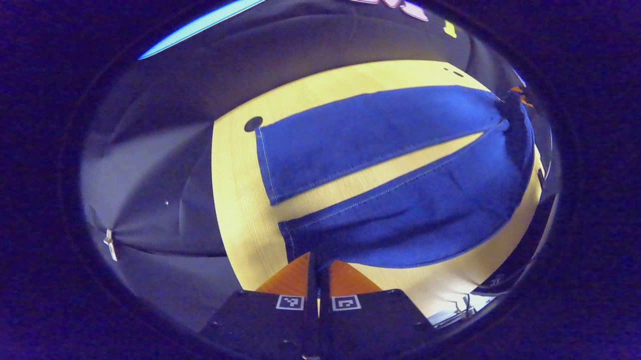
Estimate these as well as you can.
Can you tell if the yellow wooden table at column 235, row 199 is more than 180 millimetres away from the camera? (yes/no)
yes
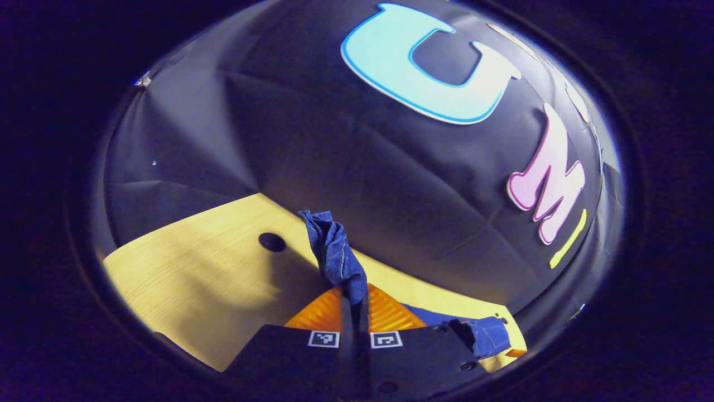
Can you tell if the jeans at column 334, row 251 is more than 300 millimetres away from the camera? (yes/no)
no
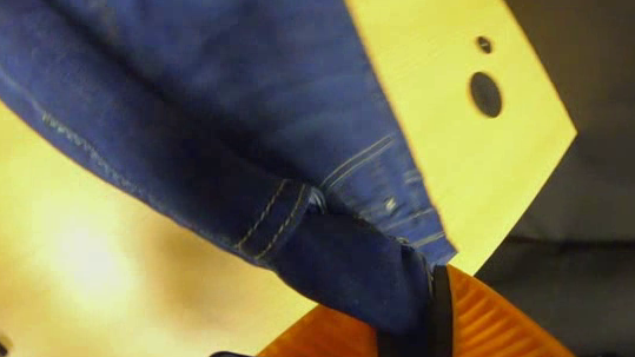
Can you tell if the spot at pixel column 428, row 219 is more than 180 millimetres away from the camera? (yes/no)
yes
